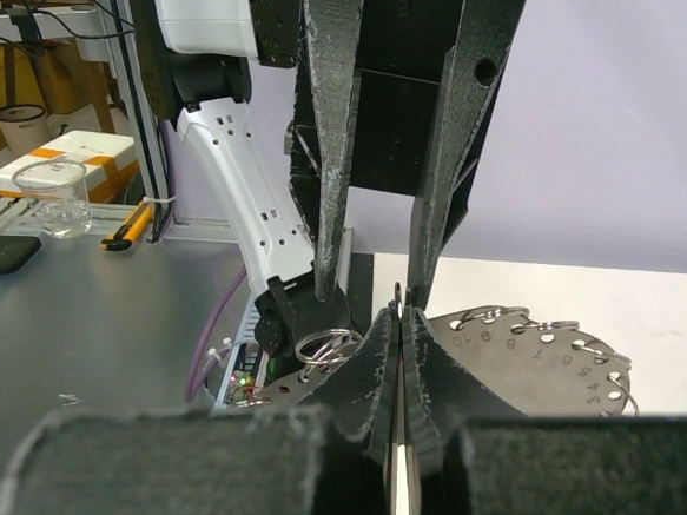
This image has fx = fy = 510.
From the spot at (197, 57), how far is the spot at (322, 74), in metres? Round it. Roughly 0.37 metres
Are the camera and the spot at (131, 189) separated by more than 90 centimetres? Yes
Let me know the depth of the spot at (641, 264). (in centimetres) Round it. Roughly 82 centimetres
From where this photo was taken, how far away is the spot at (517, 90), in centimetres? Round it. Roughly 68 centimetres
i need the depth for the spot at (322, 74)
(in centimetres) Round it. Roughly 17 centimetres
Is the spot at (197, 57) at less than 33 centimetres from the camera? No
